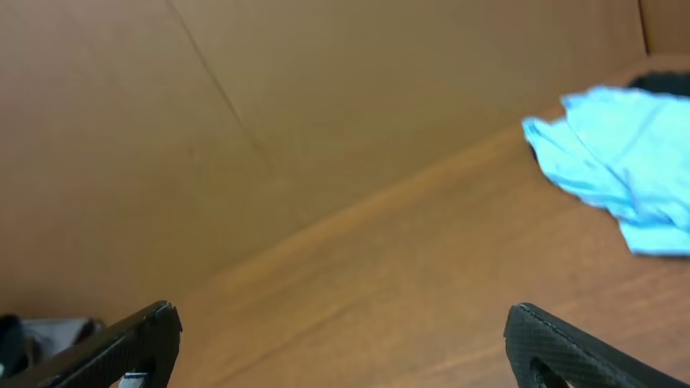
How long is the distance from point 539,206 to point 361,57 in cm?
34.3

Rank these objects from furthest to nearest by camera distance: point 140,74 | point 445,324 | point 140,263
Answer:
point 140,263 → point 140,74 → point 445,324

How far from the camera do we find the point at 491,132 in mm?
631

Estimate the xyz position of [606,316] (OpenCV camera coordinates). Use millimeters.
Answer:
(205, 96, 268)

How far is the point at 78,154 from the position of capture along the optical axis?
57.1 cm

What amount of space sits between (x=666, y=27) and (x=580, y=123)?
279 millimetres

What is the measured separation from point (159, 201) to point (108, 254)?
0.155 meters

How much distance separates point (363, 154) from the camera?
62.4 centimetres

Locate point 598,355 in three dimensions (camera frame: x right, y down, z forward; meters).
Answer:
(0.047, 0.030, 0.063)

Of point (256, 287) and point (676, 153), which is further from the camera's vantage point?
point (256, 287)

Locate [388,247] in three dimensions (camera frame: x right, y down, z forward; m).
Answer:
(0.065, 0.076, 0.485)

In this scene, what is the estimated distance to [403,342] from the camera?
0.339 meters

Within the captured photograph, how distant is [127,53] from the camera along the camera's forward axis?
52.2cm

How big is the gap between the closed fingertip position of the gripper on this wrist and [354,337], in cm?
30.6

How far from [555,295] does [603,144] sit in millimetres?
226

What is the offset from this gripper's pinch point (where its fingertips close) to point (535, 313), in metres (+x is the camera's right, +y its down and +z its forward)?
(0.046, -0.006, -0.012)

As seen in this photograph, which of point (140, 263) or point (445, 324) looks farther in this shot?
point (140, 263)

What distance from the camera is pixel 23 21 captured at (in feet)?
1.609

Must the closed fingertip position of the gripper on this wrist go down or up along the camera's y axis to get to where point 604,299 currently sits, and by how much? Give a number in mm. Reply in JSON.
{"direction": "down", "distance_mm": 51}

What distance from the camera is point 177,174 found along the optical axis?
603 mm

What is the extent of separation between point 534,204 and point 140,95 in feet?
1.923

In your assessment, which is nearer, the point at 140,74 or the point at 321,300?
the point at 321,300

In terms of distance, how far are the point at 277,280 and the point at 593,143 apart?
1.561ft

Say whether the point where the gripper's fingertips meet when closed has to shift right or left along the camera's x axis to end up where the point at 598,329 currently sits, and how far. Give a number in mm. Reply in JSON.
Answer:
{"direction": "right", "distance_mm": 196}

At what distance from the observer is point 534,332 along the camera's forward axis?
0.267 feet

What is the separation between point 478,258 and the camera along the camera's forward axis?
0.385m

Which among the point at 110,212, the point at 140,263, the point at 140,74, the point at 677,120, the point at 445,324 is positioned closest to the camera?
the point at 445,324
